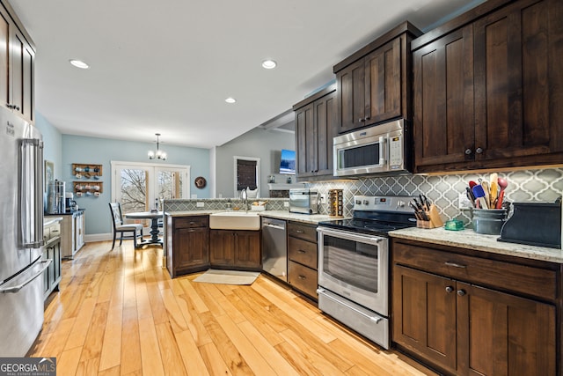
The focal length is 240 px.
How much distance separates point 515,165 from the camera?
149 centimetres

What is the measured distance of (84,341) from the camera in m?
1.93

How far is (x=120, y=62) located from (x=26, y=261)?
6.64ft

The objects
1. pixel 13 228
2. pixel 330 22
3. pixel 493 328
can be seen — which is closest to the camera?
pixel 493 328

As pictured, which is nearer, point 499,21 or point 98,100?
point 499,21

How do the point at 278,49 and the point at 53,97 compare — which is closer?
the point at 278,49

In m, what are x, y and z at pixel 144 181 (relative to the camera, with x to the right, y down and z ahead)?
(-3.72, -0.17, 6.61)

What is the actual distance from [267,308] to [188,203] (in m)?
2.22

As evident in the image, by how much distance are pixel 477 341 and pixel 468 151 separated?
3.80 ft

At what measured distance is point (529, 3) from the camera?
55.4 inches

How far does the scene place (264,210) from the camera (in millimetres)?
3930

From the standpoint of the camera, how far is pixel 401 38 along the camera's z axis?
1961 millimetres

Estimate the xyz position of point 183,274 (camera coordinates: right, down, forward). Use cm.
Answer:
(-139, 122, 344)

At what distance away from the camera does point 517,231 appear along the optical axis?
53.9 inches

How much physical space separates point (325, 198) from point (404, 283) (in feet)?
5.42

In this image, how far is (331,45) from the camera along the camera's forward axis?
2.31 m

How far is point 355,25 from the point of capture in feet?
6.70

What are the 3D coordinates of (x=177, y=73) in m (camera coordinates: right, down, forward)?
(-1.21, -1.33, 2.82)

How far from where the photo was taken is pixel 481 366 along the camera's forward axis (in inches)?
52.9

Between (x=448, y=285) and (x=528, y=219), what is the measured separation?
22.2 inches

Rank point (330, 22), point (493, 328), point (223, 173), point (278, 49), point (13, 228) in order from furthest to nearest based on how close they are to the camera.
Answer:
point (223, 173), point (278, 49), point (330, 22), point (13, 228), point (493, 328)

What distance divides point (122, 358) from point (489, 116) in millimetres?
2992

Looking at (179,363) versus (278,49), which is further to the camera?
(278,49)
